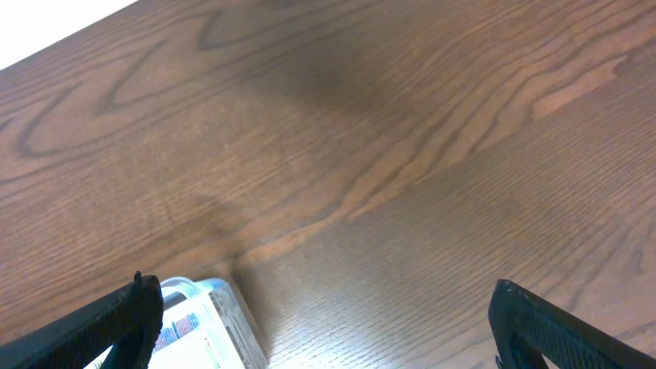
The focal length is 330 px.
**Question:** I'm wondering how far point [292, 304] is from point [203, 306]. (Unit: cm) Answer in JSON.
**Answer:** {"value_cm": 10.3}

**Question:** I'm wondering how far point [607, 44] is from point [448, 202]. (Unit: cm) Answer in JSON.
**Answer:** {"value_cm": 24.8}

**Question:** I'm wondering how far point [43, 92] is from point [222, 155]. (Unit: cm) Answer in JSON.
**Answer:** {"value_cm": 23.0}

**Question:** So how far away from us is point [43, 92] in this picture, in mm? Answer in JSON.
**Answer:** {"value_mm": 383}

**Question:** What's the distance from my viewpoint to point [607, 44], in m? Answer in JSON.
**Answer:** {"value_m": 0.358}

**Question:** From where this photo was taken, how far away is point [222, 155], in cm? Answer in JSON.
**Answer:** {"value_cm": 36.2}

